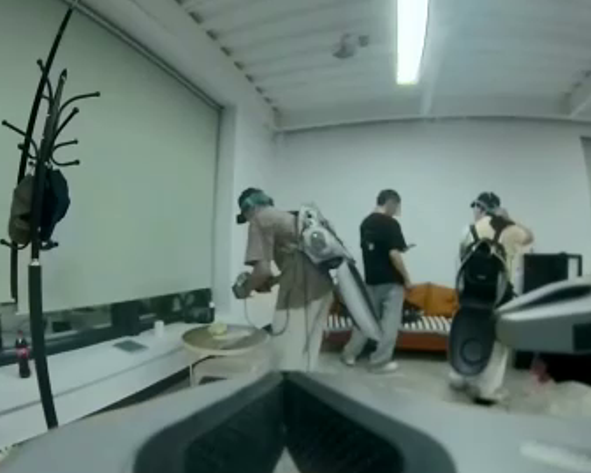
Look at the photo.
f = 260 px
Q1. Check whether the point at (313, 262) lies at a greater depth than the point at (430, 352). True or false?
A1. false

Q2. the depth at the point at (451, 247)? Use meters.
A2. 2.77 m

Q3. please estimate depth for the point at (479, 347)
Use meters.
A3. 1.42 m

Q4. From where this photo was taken, how far away is the point at (410, 382)? Use meters.
A4. 1.88 m

Q5. Which of these two is further from the camera: the point at (83, 294), the point at (408, 69)?
A5. the point at (408, 69)

